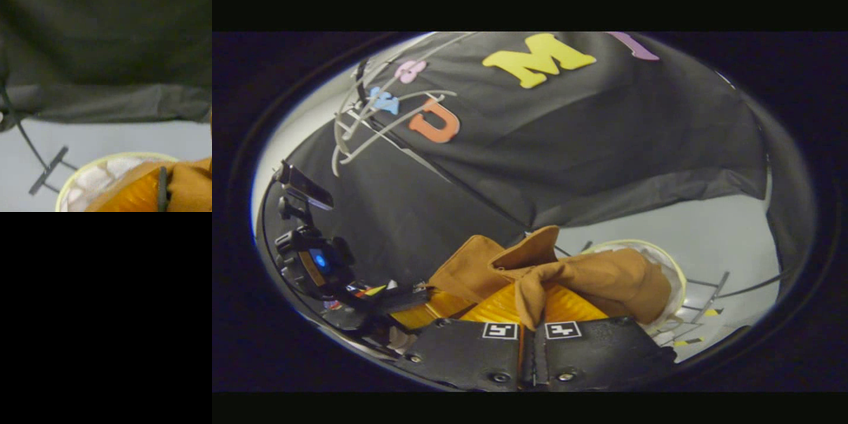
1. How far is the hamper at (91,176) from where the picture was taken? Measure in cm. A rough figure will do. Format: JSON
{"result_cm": 57}
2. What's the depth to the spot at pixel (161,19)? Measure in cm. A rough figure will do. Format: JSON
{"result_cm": 68}
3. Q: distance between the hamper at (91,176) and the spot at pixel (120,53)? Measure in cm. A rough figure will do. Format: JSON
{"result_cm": 50}
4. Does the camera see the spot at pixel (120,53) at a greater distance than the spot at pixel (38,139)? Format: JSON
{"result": false}
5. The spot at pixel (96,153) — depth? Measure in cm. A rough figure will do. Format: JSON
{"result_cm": 104}
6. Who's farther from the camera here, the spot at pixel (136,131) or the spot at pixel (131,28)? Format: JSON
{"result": "spot at pixel (136,131)"}
